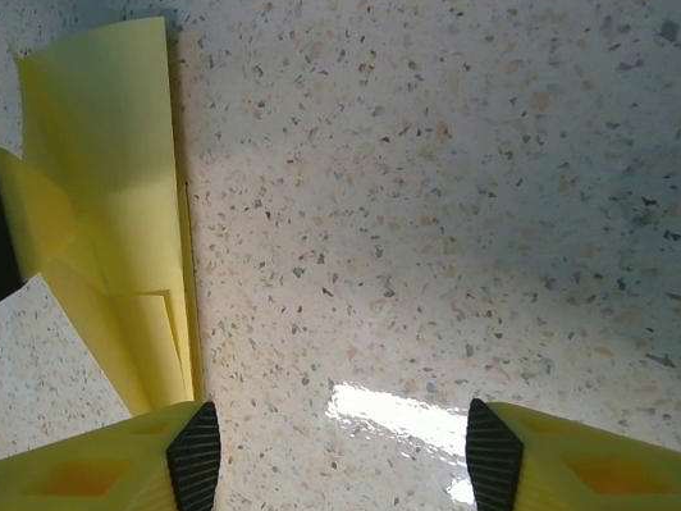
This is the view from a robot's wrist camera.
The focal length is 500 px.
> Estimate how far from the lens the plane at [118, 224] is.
Around 7.7 in.
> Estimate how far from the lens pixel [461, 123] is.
Around 4.9 in.
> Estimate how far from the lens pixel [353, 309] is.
Around 5.8 in.
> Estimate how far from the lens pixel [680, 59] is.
Around 3.9 in.
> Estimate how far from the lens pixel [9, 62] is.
Around 9.5 in.
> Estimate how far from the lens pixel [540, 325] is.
Around 4.7 in.
